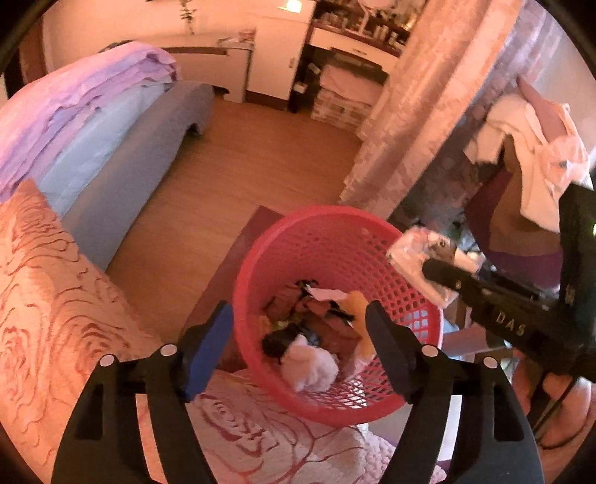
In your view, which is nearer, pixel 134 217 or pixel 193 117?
pixel 134 217

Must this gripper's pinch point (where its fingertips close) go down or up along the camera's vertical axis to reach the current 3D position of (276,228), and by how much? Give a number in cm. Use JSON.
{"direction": "up", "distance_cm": 5.2}

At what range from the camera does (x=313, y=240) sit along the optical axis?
251 mm

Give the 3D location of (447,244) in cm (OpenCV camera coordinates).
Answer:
(12.6, -0.3, 16.4)

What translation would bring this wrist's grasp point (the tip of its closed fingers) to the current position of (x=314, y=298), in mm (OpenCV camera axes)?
(20, 25, 134)

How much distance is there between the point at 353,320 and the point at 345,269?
0.07 metres

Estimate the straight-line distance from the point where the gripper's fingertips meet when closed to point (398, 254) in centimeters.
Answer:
9.4

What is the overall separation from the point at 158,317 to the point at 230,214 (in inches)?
18.14

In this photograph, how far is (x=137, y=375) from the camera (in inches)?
2.32

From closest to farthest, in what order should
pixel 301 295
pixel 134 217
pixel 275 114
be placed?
pixel 301 295 → pixel 134 217 → pixel 275 114

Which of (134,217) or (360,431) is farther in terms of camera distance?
(134,217)

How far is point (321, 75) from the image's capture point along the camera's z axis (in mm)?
1096

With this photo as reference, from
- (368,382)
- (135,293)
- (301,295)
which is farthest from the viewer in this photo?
(135,293)

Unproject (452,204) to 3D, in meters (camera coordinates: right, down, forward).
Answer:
(0.567, -0.159, 0.695)

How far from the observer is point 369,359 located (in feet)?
0.80

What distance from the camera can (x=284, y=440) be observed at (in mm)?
117

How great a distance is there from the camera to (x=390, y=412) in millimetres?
146

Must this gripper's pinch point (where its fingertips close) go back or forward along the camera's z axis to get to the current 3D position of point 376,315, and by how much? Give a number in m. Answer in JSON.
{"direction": "back", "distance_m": 0.033}

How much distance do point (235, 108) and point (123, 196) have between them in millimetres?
917

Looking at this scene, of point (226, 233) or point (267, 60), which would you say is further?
point (267, 60)

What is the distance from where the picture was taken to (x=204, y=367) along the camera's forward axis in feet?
0.25

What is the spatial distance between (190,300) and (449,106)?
0.92 meters

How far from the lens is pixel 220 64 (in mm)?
1002

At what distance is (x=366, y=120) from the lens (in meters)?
1.09

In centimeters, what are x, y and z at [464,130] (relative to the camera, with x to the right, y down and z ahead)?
(51.6, -36.3, 50.3)

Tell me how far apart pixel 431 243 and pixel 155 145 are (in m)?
0.90

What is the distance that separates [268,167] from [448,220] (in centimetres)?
80.5
